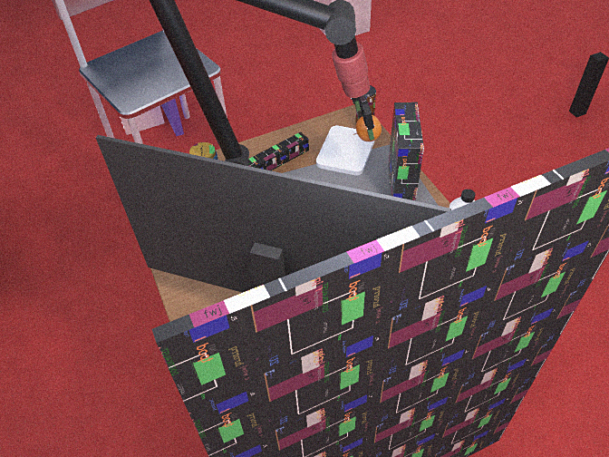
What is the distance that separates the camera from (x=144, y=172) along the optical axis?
1.03 metres

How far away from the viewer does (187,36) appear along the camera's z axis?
117.6 cm

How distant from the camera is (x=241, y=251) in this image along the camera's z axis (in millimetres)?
1121

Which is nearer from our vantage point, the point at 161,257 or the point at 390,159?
the point at 161,257

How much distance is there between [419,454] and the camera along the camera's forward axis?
1473 millimetres

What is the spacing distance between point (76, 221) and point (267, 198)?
167.3cm

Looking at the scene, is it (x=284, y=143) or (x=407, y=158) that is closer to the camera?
(x=407, y=158)

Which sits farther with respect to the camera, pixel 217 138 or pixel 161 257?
pixel 217 138

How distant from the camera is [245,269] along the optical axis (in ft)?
3.82

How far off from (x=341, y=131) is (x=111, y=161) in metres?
0.81

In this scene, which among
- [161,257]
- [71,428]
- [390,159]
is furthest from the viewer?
[71,428]

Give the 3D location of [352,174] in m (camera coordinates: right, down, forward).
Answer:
(0.129, -0.147, 1.582)

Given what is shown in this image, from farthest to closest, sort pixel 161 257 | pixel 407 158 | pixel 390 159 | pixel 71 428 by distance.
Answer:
pixel 71 428
pixel 390 159
pixel 407 158
pixel 161 257

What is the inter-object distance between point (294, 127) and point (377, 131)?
0.44 meters

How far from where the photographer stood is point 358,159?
63.69 inches

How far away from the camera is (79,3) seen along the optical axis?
216.1 centimetres

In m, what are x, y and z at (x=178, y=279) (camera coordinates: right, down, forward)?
(-0.298, 0.121, 1.377)

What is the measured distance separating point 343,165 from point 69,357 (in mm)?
1166

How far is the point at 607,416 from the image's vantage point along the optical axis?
1.79m

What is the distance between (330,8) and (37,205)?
1.84 meters

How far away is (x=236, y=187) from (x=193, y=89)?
1.277 ft

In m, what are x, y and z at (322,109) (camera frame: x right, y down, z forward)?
(0.085, -0.576, 2.813)

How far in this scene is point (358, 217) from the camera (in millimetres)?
936
